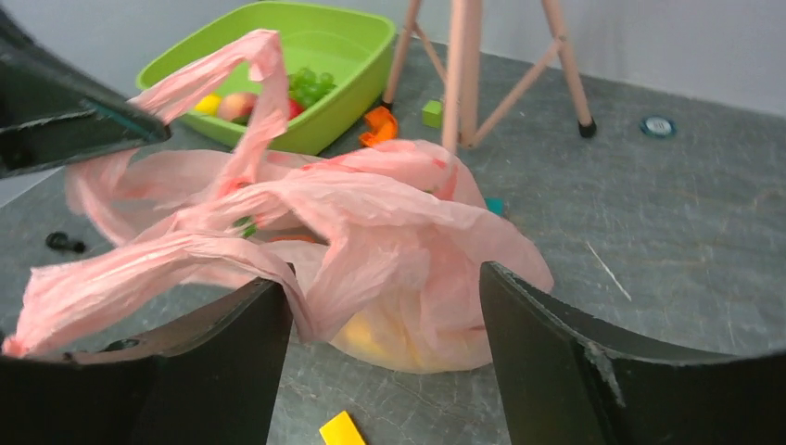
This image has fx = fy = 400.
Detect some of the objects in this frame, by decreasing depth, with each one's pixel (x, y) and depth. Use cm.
- green plastic basin: [355, 47], 62.8 cm
- yellow lemon: [209, 105], 56.9 cm
- orange plastic object: [383, 125], 54.3 cm
- green cube: [432, 113], 53.1 cm
- green grape bunch: [307, 87], 51.7 cm
- peach: [237, 108], 50.8 cm
- black plastic part: [59, 240], 48.5 cm
- teal block: [497, 206], 41.4 cm
- pink tripod: [461, 78], 32.9 cm
- black plastic part: [53, 115], 21.4 cm

